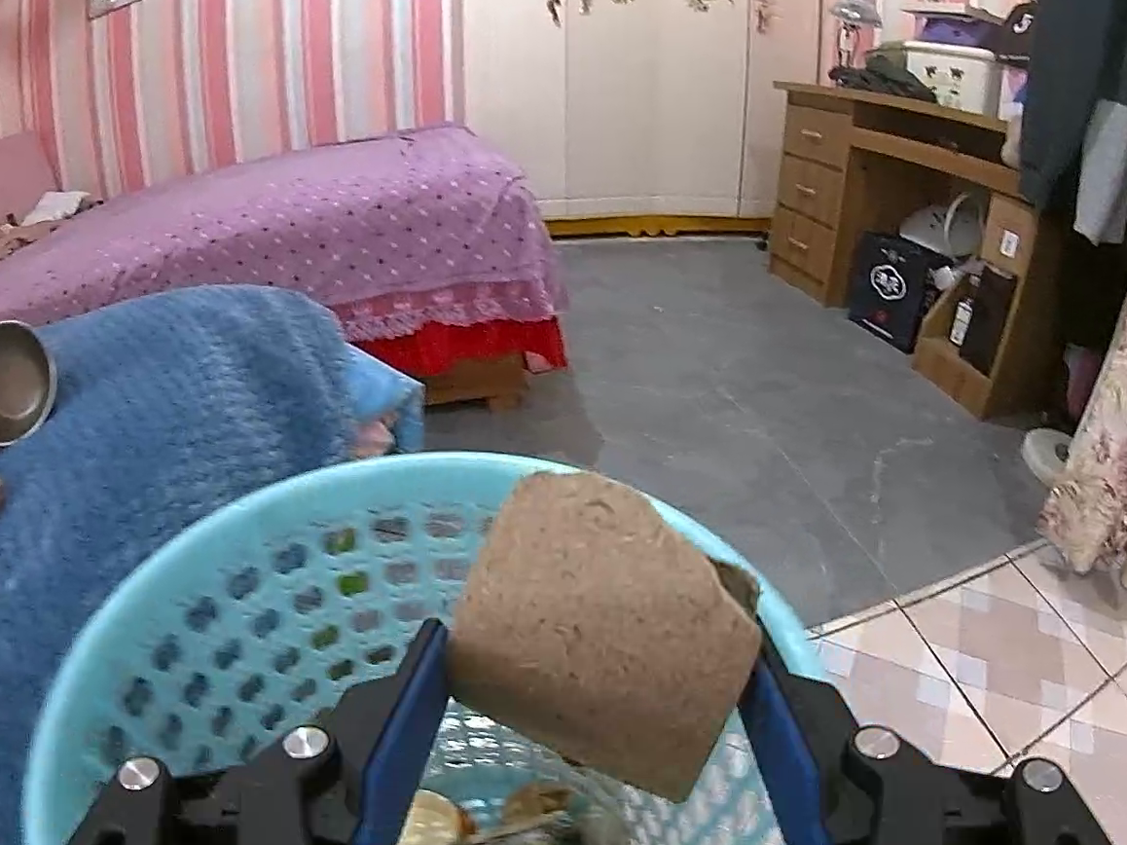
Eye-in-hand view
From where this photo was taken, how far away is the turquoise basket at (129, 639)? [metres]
0.165 metres or so.
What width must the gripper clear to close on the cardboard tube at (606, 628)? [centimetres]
Best guess: 5.1 centimetres.
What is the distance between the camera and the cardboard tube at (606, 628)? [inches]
Approximately 3.8 inches.
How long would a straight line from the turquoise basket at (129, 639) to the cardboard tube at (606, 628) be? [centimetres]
I'd say 18.6 centimetres.
